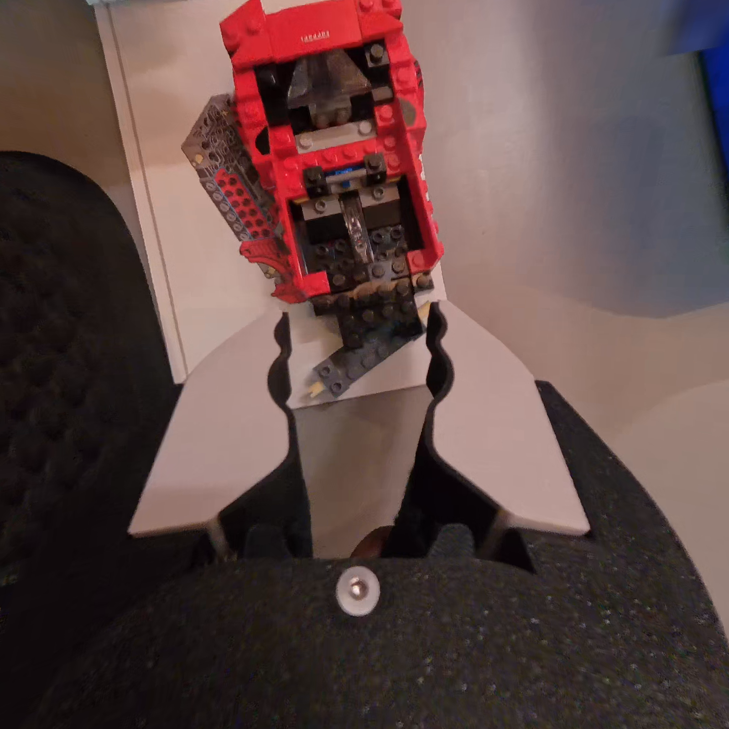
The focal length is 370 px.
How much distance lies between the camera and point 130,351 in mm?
151

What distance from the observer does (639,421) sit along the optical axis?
0.580 ft

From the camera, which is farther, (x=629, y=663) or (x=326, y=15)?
(x=326, y=15)

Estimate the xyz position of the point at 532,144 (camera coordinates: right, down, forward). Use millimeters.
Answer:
(76, -100, 160)

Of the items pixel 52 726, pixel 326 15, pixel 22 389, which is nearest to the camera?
pixel 52 726

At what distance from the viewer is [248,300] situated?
0.535 feet

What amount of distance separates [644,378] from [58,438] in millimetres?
256

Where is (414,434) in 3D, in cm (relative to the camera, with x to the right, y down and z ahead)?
(2.3, 3.2, 17.5)

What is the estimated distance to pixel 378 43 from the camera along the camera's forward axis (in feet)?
0.410

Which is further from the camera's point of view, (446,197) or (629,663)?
(446,197)

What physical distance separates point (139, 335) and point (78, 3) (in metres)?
0.145

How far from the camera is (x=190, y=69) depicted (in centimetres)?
15.0

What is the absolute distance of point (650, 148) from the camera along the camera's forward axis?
161 millimetres

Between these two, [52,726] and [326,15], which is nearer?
[52,726]

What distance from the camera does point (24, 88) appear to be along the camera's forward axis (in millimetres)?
149

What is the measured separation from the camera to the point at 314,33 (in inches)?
4.75

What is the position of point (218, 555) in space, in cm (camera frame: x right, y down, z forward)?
(-2.6, 3.3, 6.7)

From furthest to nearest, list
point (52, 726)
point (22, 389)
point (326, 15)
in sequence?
point (22, 389) → point (326, 15) → point (52, 726)

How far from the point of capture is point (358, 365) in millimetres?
161

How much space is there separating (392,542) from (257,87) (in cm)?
19.7

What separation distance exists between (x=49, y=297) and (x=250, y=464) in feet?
0.436

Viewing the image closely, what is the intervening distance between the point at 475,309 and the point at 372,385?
59 mm

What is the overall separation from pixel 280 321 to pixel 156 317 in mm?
81
